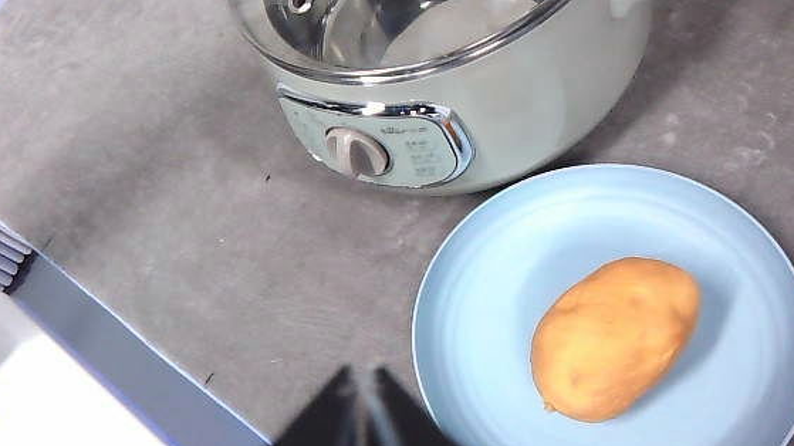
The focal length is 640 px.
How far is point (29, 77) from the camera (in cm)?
65.8
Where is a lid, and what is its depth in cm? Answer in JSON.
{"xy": [365, 0], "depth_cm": 47.4}
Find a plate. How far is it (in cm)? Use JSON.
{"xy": [699, 438], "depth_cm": 32.3}
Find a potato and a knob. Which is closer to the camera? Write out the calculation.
Potato: pixel (617, 330), depth: about 30.4 cm
Knob: pixel (358, 154), depth: about 36.7 cm
Depths: 30.4 < 36.7
Closer: potato
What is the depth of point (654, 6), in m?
0.439
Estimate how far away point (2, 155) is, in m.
0.621
